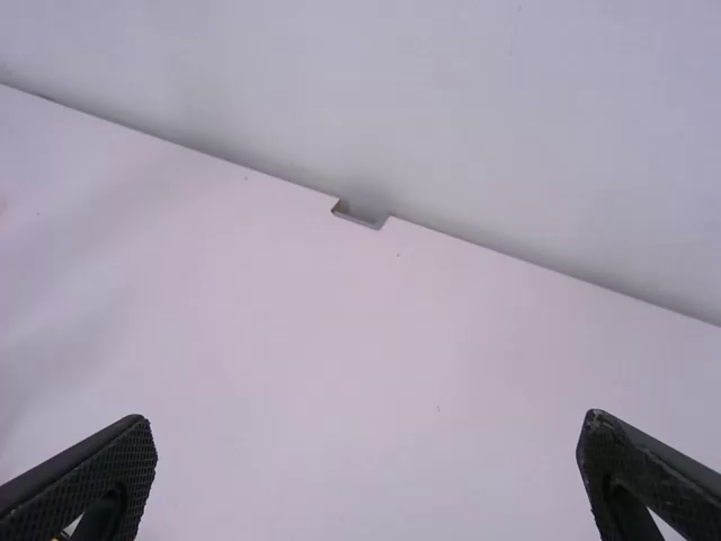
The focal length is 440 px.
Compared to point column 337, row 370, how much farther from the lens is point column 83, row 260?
2.7 inches
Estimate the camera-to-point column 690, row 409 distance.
14.7 inches
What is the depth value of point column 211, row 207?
20.4 inches
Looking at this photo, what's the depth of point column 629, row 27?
12.8 inches
